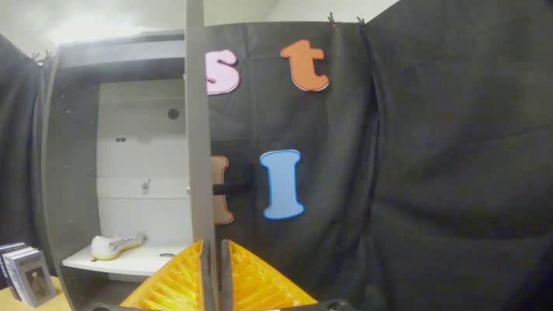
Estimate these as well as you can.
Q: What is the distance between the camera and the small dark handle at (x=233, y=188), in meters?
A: 0.964m
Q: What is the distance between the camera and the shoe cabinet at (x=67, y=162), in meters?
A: 0.475m
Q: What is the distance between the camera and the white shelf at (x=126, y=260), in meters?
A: 0.471m
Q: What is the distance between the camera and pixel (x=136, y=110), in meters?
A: 0.716m
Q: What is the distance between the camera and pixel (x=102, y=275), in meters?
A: 0.583m
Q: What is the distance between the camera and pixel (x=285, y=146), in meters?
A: 1.003m
